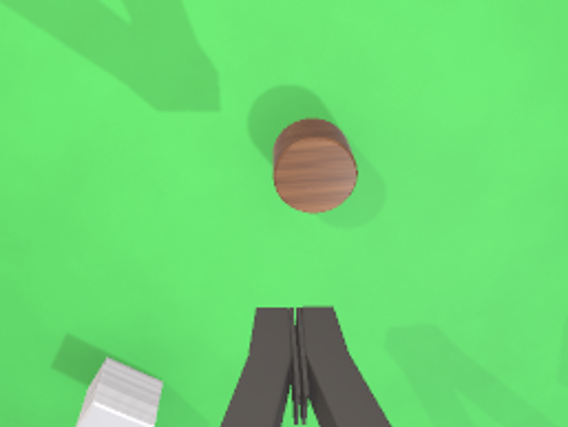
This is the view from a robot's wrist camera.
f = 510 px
need distance the cylinder @ (312,167) to the cube @ (120,405)
Measure in inches. Tell me briefly.
Answer:
The real-world distance between the cylinder @ (312,167) and the cube @ (120,405) is approximately 6.2 in.
depth of the cylinder @ (312,167)
Measure in inches. Tell me briefly.
Answer:
The camera sees the cylinder @ (312,167) at a depth of 7.1 in.
Looking at this photo, is the surface at (7,82) farther from the camera than the cube @ (120,405)? Reply YES or NO.
Answer:
NO
Is distance camera to the surface at (171,118) smaller than 3.6 in? Reply YES or NO.
Answer:
NO
the depth at the surface at (20,419)? Measure in inches. Tell me briefly.
Answer:
Measured from the camera, the surface at (20,419) is 11.5 in away.
